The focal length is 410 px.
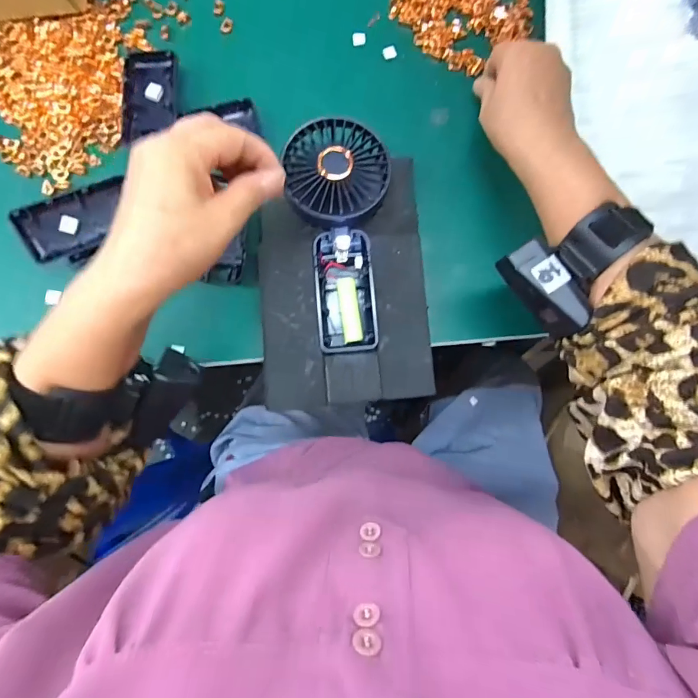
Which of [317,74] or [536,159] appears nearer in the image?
[536,159]

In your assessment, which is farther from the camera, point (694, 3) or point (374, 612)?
point (694, 3)

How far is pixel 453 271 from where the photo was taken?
0.42 m

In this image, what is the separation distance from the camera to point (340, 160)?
1.018ft

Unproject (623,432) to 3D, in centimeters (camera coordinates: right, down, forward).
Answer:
(16.9, 5.0, 25.3)

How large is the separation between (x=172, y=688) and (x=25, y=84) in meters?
0.46

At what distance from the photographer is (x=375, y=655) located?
0.19 metres

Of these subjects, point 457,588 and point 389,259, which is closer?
point 457,588

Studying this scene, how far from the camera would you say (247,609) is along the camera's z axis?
0.20 metres

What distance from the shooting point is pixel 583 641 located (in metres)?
0.18

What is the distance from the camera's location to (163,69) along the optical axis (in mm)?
351

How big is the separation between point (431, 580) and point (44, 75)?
1.611 feet

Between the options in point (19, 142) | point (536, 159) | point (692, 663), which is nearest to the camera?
point (692, 663)

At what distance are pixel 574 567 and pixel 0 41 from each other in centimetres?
58.5

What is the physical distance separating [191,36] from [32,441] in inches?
14.34

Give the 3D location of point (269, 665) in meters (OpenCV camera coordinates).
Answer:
(-0.032, 0.128, 0.179)

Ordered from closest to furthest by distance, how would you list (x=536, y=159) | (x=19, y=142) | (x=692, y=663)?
(x=692, y=663) < (x=536, y=159) < (x=19, y=142)

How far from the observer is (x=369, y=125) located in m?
0.37

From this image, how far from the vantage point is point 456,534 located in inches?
9.57

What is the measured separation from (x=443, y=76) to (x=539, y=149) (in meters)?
0.15

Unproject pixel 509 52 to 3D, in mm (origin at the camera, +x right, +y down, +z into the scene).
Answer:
(122, -225, 294)

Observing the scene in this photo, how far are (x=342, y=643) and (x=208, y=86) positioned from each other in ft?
1.39

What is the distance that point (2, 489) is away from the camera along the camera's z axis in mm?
226
